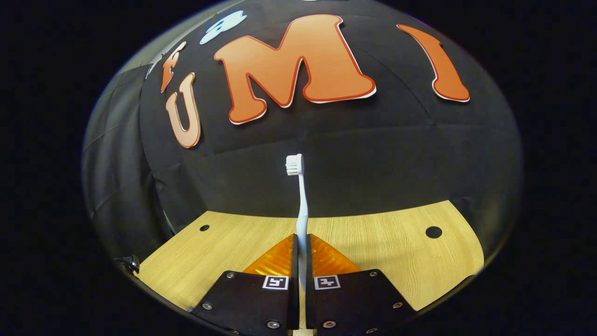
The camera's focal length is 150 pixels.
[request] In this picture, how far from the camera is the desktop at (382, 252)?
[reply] Its depth is about 25.3 centimetres.
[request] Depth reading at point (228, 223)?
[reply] Looks like 51.3 centimetres.
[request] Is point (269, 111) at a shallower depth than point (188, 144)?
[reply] Yes.
